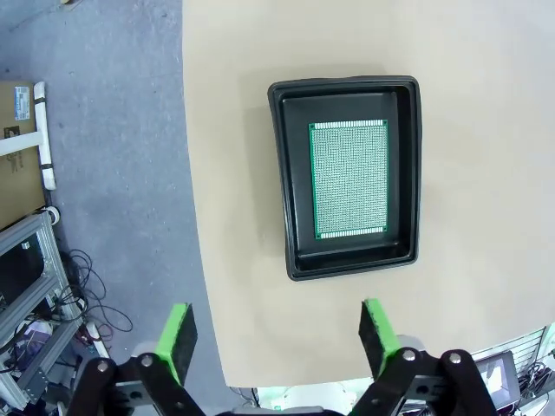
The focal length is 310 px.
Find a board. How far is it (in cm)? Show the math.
Location: (349, 178)
Opposite edges: (348, 121), (353, 235)
Size in the image = sqrt((353 - 348)^2 + (235 - 121)^2) = 114 px
Real size ≈ 11.9 cm
Distance = focal length * real size / size in the image = 310 * 11.9 / 114 = 32.4 cm
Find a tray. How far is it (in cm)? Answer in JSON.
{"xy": [290, 185], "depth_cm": 29.5}
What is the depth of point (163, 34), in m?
1.000
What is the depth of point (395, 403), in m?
0.074
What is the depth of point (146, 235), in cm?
126.9
